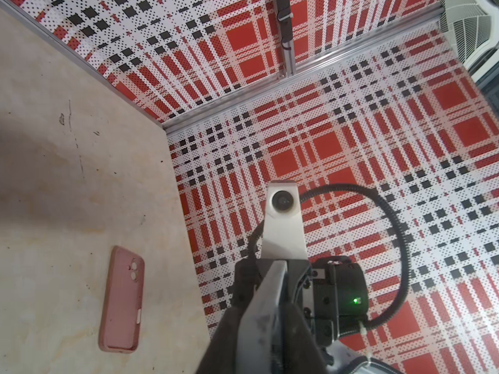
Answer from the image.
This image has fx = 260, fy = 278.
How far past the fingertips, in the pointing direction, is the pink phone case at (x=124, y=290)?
25.4 cm

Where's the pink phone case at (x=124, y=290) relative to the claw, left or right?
Left

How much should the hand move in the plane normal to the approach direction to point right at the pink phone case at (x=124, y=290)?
Left 23.2 cm, down 27.8 cm

